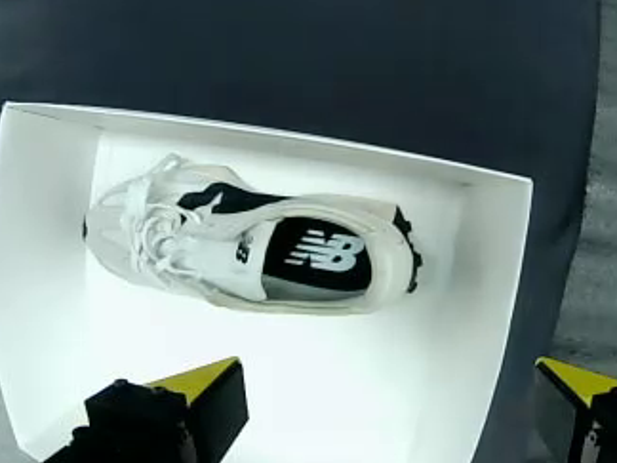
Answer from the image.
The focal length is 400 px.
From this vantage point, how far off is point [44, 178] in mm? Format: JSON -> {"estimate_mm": 311}
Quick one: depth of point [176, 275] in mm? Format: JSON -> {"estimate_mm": 276}
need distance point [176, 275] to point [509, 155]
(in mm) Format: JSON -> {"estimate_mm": 290}
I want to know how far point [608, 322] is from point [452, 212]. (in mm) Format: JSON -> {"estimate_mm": 211}
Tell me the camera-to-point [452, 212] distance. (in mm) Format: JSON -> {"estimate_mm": 329}
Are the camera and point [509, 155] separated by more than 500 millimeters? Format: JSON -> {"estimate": false}
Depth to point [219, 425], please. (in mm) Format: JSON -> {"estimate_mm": 89}
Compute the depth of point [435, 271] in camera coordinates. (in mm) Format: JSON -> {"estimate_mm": 336}
